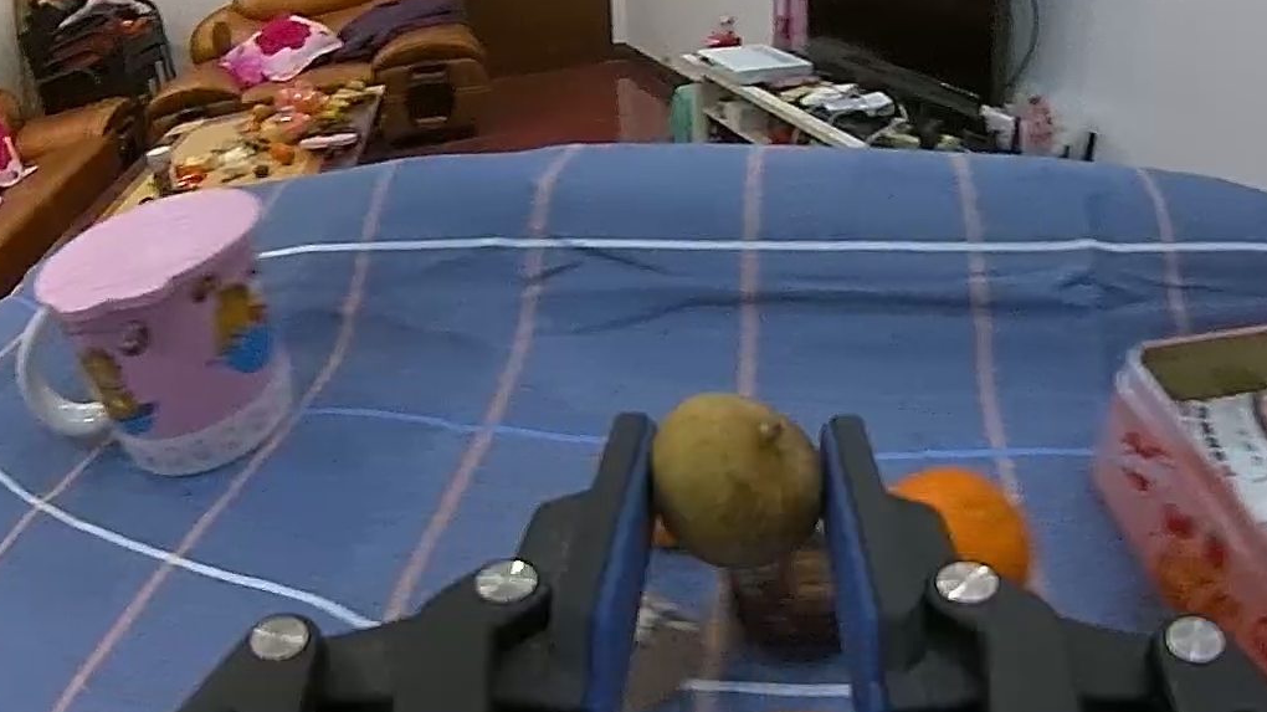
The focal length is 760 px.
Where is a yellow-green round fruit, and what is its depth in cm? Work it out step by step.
Location: (734, 466)
Edge pixels: (735, 395), (735, 567)
Size in pixels = 567 - 395 = 172 px
Physical size ≈ 2.5 cm
Depth = focal length × physical size / size in pixels = 760 × 2.5 / 172 = 11.0 cm
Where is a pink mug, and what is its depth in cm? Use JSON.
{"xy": [154, 298], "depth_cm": 19.5}
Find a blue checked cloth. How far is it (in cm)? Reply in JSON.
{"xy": [465, 265], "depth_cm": 31.7}
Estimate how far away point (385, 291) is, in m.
0.317
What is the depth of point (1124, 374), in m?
0.217
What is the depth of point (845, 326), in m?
0.290
